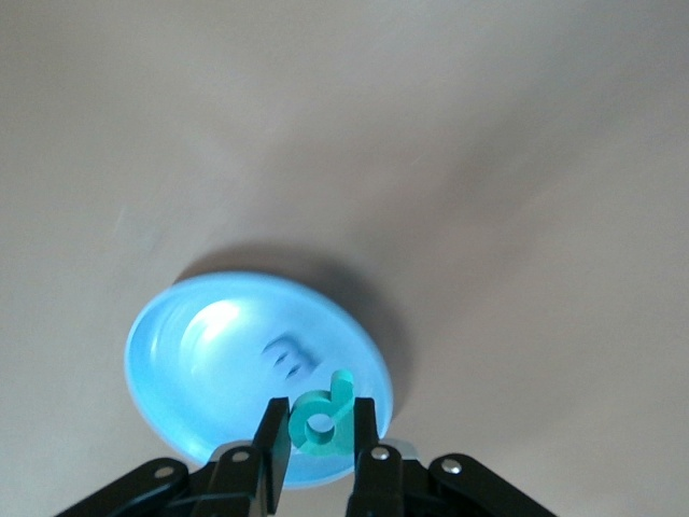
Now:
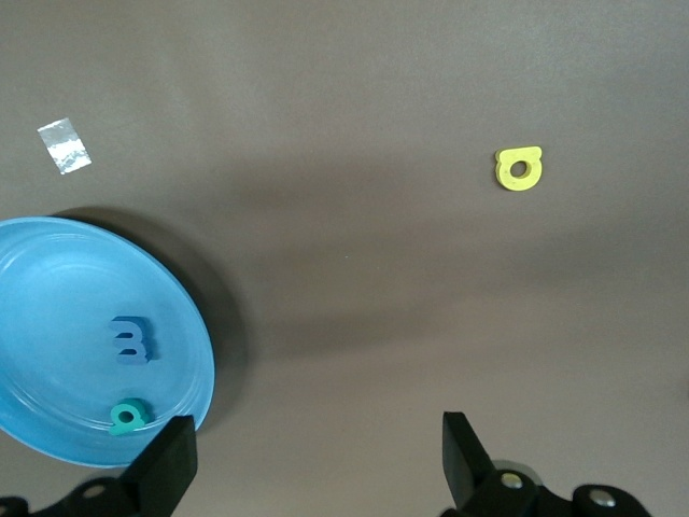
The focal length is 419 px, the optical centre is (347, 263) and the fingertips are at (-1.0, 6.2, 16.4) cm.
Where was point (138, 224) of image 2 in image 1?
[232, 254]
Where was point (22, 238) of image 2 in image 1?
[161, 324]
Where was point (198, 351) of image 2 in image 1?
[349, 336]
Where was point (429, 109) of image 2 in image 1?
out of view
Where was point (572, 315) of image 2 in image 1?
out of view
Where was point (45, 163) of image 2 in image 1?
[137, 255]
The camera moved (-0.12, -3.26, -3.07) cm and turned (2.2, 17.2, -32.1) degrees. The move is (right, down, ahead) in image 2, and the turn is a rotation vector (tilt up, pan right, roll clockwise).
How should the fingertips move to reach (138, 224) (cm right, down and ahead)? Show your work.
In image 1: (232, 254)
Lens distortion: small
Corrected for the turn = (232, 254) rotated by (-2.2, -17.2, 32.1) degrees = (110, 164)
Shift in y = 164 − 224 = -60 px
Pixels from centre = 164 − 263 = -99 px
Depth = (focal length × move down − pixels from centre × move ahead) ÷ shift = (419 × (-3.26) − (-99) × (-3.07)) ÷ (-60) = (-1365.94 − 303.93) ÷ (-60) = -1669.87 ÷ (-60) = 27.8 cm
Right of the camera = (x − centre x) × depth ÷ focal length = (138 − 347) × 27.8 ÷ 419 = -13.9 cm
Down from the camera = (y − centre y) × depth ÷ focal length = (224 − 263) × 27.8 ÷ 419 = -2.6 cm
From the fingertips = (right, down, depth) − fingertips = (-13.9, -2.6, 27.8) − (-1.0, 6.2, 16.4) = (-12.9, -8.8, 11.4) cm
Between the fingers? no
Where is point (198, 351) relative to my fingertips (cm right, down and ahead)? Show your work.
In image 1: (349, 336)
Lens distortion: small
Corrected for the turn = (349, 336) rotated by (-2.2, -17.2, 32.1) degrees = (178, 310)
Shift in y = 310 − 351 = -41 px
Pixels from centre = 310 − 263 = 47 px
Depth = (focal length × move down − pixels from centre × move ahead) ÷ shift = (419 × (-3.26) − 47 × (-3.07)) ÷ (-41) = (-1365.94 − (-144.29)) ÷ (-41) = -1221.65 ÷ (-41) = 29.8 cm
Right of the camera ≈ -10.7 cm
Down from the camera ≈ 6.4 cm
From the fingertips = (right, down, depth) − fingertips = (-10.7, 6.4, 29.8) − (-1.0, 6.2, 16.4) = (-9.7, 0.2, 13.4) cm
Between the fingers? no
